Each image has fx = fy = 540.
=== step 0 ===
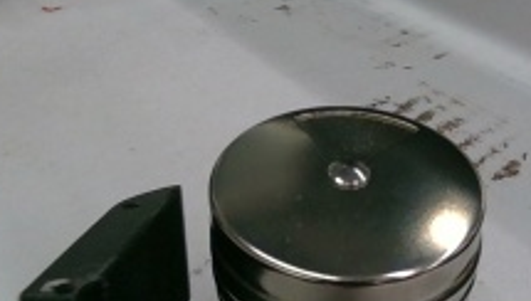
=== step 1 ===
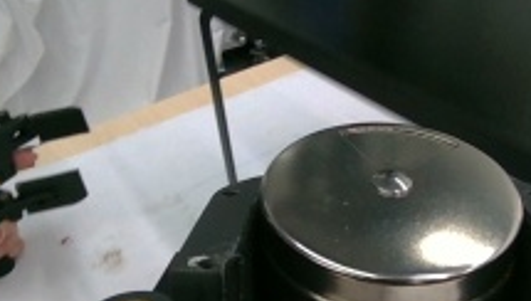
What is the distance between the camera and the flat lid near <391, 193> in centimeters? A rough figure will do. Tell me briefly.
That's 8 centimetres.
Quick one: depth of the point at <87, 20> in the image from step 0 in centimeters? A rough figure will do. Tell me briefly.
The depth is 32 centimetres.
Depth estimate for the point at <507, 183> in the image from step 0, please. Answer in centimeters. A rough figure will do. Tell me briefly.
Somewhere near 19 centimetres.
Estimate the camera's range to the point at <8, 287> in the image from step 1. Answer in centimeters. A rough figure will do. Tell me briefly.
It's 44 centimetres away.
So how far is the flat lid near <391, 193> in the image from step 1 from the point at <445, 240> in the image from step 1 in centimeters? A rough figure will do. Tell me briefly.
Roughly 1 centimetre.
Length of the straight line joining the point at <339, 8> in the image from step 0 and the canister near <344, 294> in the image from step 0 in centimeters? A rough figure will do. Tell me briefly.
It's about 29 centimetres.
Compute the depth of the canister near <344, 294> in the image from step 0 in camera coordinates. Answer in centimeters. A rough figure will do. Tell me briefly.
About 6 centimetres from the camera.
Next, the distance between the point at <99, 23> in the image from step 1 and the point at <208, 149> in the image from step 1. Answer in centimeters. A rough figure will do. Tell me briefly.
About 133 centimetres, straight-line.
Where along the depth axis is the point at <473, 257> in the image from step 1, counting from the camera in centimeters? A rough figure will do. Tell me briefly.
Looks like 7 centimetres.
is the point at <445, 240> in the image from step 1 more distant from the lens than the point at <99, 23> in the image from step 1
No.
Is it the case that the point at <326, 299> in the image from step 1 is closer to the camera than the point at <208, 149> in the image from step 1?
Yes.
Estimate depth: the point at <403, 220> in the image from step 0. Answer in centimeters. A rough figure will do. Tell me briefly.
7 centimetres.
